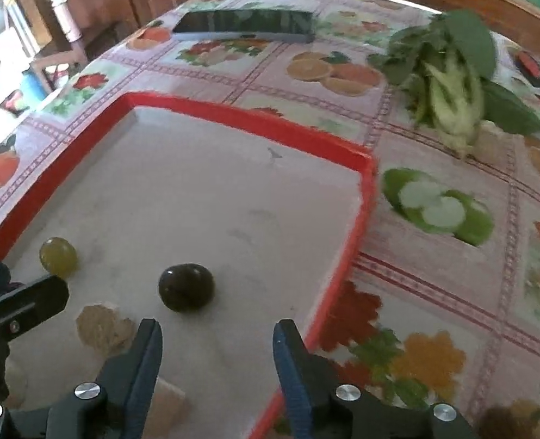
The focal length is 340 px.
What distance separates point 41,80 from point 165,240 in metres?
1.541

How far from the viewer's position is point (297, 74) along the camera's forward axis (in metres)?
0.291

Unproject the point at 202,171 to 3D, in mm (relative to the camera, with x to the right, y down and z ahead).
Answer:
(-45, -33, 220)

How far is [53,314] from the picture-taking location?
0.123 meters

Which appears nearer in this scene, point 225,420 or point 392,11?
point 225,420

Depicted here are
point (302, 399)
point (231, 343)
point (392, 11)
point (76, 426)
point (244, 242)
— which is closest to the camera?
point (76, 426)

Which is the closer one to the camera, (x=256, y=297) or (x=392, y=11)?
(x=256, y=297)

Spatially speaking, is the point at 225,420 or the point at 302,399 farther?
the point at 225,420

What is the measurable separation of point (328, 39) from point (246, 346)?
0.327 m

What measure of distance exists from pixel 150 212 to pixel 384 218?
146 mm

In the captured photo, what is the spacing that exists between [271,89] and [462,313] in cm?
22.6

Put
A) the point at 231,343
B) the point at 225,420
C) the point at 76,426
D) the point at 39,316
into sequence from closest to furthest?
the point at 76,426 → the point at 39,316 → the point at 225,420 → the point at 231,343

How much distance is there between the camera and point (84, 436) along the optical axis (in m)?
0.054

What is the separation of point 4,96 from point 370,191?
9.049ft

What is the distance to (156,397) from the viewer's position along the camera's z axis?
122mm

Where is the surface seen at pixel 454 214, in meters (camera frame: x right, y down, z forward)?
(0.124, -0.005, 0.199)

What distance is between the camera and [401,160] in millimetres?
226

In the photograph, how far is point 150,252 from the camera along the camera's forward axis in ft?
0.611

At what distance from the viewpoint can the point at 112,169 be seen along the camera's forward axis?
0.226 m

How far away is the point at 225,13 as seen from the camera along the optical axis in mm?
362

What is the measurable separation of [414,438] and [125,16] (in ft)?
5.074

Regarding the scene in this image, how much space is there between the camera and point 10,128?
1.542m

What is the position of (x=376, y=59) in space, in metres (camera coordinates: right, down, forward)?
(0.112, -0.160, 0.298)
